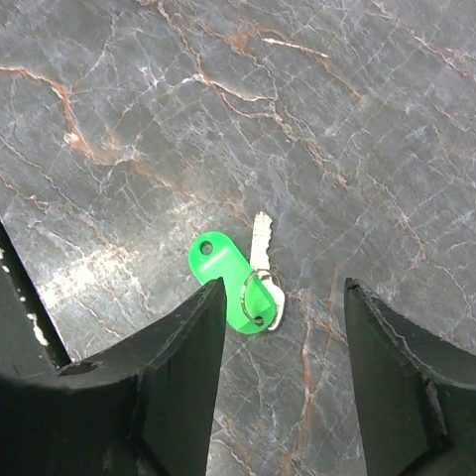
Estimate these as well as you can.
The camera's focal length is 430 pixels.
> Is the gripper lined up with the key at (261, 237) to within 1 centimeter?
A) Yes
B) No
B
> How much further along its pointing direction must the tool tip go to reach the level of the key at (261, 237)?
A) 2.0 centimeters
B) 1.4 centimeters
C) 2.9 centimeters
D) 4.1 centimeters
D
